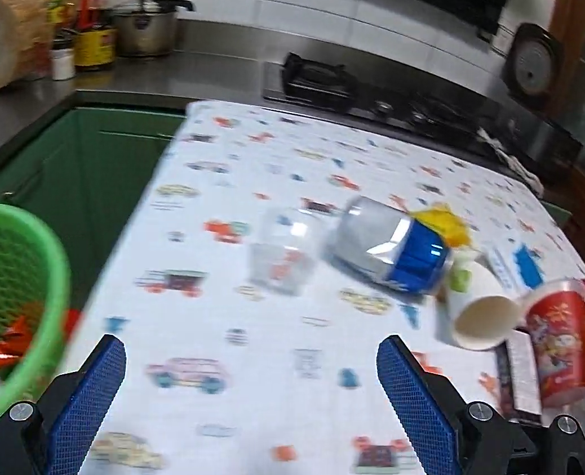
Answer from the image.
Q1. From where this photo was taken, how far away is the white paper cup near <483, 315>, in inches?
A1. Approximately 11.0 in.

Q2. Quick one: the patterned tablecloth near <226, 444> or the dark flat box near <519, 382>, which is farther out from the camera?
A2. The dark flat box.

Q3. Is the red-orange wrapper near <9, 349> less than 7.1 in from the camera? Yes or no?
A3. No.

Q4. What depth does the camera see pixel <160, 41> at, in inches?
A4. Approximately 34.7 in.

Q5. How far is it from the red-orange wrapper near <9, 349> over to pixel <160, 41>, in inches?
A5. Approximately 36.9 in.

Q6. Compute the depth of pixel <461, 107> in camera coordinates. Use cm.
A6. Approximately 123.5 cm.

